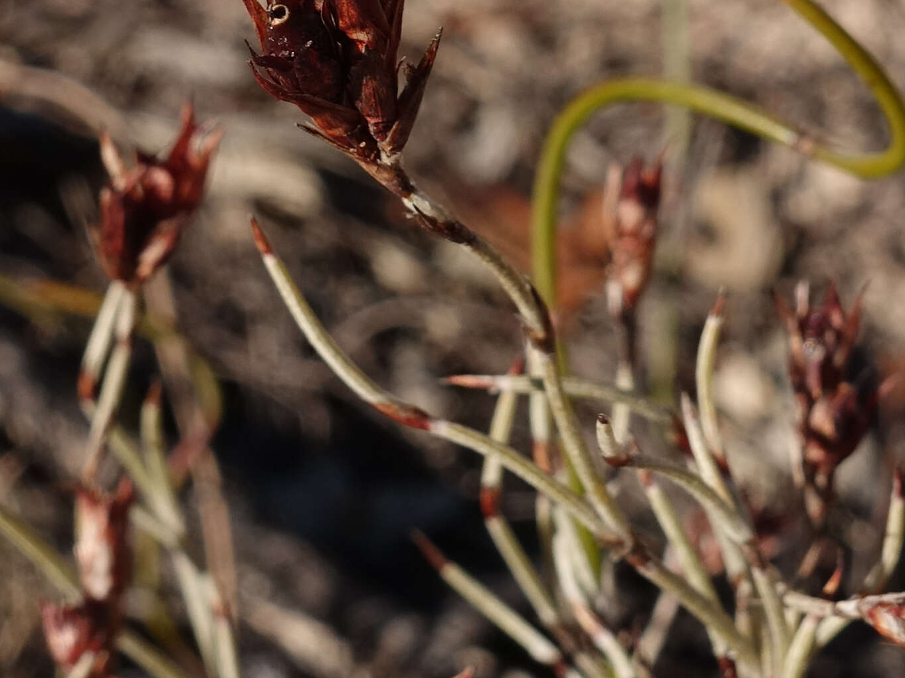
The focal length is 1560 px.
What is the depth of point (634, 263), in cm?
9.2
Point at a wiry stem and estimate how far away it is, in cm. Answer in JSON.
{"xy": [408, 409], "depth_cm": 7.3}
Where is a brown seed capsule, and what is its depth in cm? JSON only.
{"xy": [345, 31], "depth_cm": 6.0}
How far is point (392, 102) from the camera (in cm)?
6.1
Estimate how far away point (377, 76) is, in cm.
6.0
